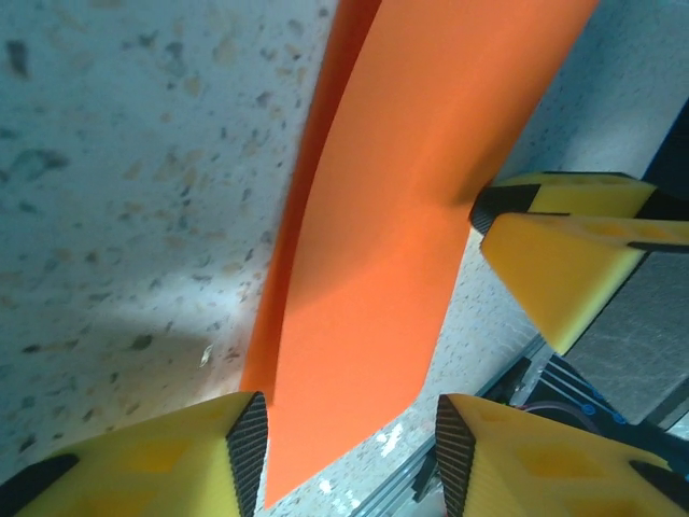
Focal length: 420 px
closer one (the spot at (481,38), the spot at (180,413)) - The spot at (180,413)
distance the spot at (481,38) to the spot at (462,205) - 2.2 in
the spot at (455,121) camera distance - 4.6 in
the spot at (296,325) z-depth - 4.3 in
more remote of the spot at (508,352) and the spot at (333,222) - The spot at (508,352)
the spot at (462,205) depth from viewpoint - 5.8 in
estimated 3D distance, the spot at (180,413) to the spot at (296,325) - 1.5 in
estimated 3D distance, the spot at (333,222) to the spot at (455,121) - 1.9 in
